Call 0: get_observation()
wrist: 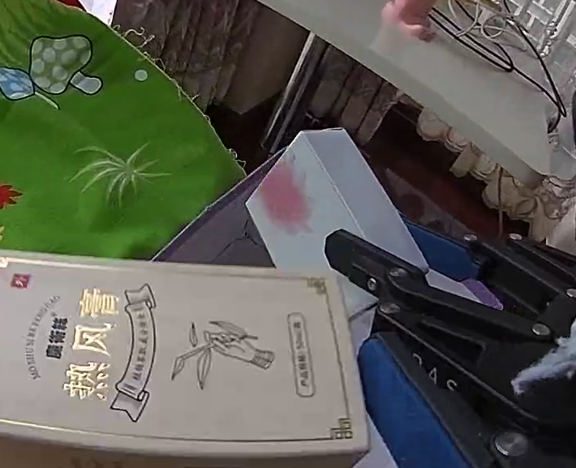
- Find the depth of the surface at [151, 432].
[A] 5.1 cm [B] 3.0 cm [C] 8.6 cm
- C
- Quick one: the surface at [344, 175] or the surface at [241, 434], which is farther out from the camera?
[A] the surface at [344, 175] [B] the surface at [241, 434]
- A
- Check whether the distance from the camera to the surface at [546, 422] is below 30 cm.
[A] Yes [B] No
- A
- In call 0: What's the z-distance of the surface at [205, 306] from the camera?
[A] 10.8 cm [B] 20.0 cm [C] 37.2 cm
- A
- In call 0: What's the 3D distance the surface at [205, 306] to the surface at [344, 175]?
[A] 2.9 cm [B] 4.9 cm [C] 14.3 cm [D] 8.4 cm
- C
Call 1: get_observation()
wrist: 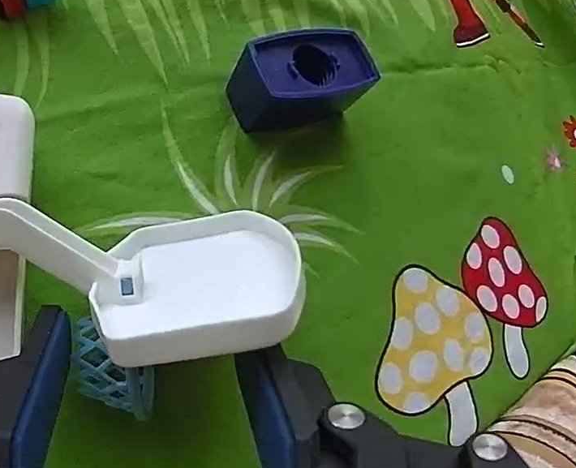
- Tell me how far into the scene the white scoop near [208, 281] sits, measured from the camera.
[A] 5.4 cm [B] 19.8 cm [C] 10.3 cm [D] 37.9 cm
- C
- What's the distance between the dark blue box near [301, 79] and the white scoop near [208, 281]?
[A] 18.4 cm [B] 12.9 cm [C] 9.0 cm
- C
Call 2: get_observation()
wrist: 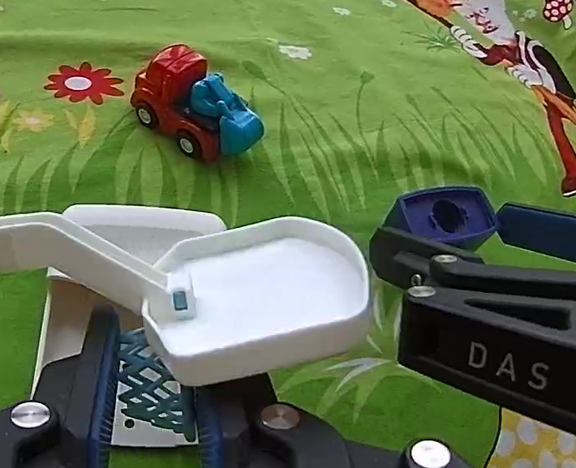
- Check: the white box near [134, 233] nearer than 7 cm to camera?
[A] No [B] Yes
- A
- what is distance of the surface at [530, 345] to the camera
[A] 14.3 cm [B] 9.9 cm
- B
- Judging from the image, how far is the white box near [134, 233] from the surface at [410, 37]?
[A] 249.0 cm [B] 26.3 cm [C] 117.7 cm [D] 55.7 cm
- B
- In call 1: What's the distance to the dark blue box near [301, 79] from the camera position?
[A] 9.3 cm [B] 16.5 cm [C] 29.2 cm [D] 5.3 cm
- B
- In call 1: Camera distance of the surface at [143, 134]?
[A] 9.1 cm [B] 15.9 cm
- B
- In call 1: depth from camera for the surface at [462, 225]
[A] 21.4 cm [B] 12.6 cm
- A
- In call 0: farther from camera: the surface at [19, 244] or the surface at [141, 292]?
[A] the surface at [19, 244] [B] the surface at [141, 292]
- A
